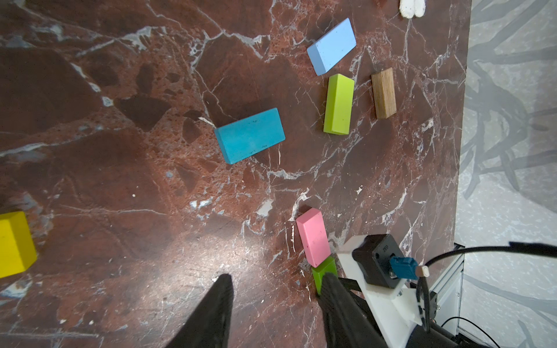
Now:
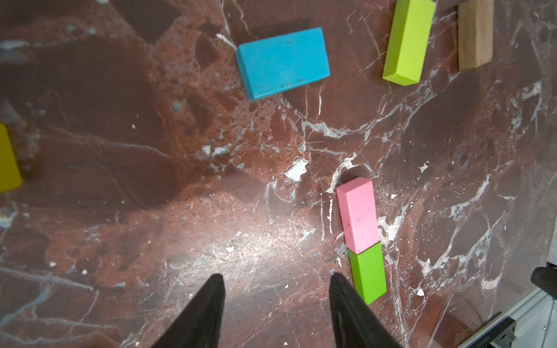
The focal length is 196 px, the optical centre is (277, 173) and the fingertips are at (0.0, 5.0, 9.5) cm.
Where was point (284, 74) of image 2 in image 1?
[252, 144]
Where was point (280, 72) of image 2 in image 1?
[249, 142]
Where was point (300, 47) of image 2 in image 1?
[263, 123]
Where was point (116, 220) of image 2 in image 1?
[119, 273]
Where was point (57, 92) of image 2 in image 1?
[69, 178]
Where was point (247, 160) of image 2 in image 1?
[226, 207]
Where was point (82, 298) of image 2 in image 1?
[89, 345]
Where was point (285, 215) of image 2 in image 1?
[258, 244]
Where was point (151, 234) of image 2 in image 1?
[150, 279]
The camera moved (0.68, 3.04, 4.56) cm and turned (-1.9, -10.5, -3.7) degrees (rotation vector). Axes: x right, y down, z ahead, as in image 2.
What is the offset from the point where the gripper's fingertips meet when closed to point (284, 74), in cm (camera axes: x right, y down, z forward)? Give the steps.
In image 1: (252, 144)
Lens distortion: small
Corrected for the turn = (252, 144) rotated by (1.9, 10.5, 3.7) degrees = (290, 137)
Parallax in y = 137 − 74 = 63 px
Pixels from centre = 137 − 173 = -36 px
Depth = (focal length × move down − pixels from centre × move ahead) ÷ parallax = (196 × 3.04 − (-36) × 4.56) ÷ 63 = (595.84 − (-164.16)) ÷ 63 = 760 ÷ 63 = 12.1 cm
Right of the camera ≈ 0.4 cm
Down from the camera ≈ -5.7 cm
Offset = (right, down, depth) − fingertips = (0.4, -5.7, 12.1) − (0.0, 5.0, 9.5) = (0.4, -10.7, 2.6) cm
Is that point where the fingertips would close? no
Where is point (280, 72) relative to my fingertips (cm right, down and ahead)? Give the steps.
In image 1: (249, 142)
Lens distortion: small
Corrected for the turn = (249, 142) rotated by (1.9, 10.5, 3.7) degrees = (287, 135)
Parallax in y = 135 − 72 = 63 px
Pixels from centre = 135 − 173 = -38 px
Depth = (focal length × move down − pixels from centre × move ahead) ÷ parallax = (196 × 3.04 − (-38) × 4.56) ÷ 63 = (595.84 − (-173.28)) ÷ 63 = 769.12 ÷ 63 = 12.2 cm
Right of the camera ≈ 0.2 cm
Down from the camera ≈ -5.9 cm
Offset = (right, down, depth) − fingertips = (0.2, -5.9, 12.2) − (0.0, 5.0, 9.5) = (0.2, -10.9, 2.7) cm
Is that point where the fingertips would close? no
